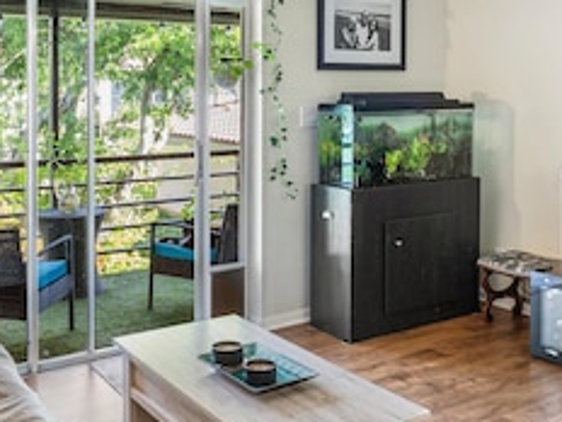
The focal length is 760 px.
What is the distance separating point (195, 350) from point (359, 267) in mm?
1802

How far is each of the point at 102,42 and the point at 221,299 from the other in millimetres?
1635

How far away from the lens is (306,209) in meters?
4.69

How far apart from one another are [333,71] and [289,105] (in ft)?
1.28

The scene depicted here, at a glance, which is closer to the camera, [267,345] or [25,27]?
[267,345]

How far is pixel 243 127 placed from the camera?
14.5 ft

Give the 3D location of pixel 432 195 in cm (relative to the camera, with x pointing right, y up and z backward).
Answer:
(91, 11, -452)

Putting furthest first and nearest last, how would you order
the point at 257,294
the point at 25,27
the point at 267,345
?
the point at 257,294, the point at 25,27, the point at 267,345

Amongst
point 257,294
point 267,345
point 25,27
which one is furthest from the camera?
point 257,294

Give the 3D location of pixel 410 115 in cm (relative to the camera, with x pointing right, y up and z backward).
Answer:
(79, 59, -450)

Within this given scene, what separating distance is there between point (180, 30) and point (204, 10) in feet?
0.57

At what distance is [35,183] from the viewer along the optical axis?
395cm

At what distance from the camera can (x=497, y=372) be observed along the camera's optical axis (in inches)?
152

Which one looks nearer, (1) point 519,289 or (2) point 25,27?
(2) point 25,27

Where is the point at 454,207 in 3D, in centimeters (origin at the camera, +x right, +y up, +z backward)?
(107, 4, -463)

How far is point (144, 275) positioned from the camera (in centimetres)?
454

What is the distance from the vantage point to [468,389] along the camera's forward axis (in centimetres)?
368

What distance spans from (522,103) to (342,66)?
1.15m

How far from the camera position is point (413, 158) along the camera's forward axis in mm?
4569

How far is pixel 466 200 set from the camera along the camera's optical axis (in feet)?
15.3

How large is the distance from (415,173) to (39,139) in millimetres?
2160

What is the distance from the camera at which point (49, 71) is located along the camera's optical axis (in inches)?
154

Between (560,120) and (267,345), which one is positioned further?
(560,120)
